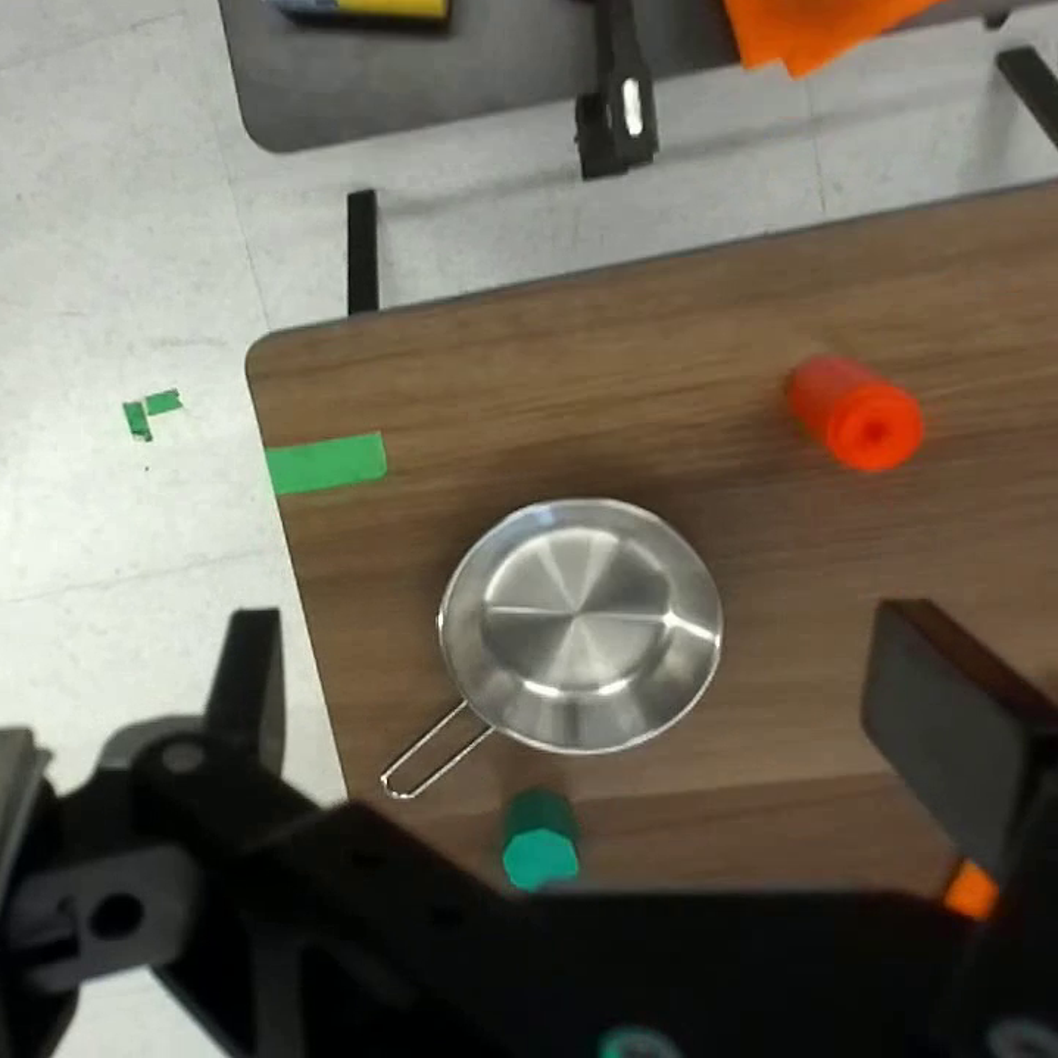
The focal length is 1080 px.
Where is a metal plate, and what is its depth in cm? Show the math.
Location: (580, 611)
Edge pixels: (439, 626), (721, 626)
Apparent span = 721 - 439 = 282 px
True span ~ 14.0 cm
Distance = focal length * true span / apparent span = 1080 * 14.0 / 282 = 53.6 cm
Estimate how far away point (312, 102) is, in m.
0.48
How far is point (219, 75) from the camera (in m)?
1.17
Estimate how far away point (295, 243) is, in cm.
121.0
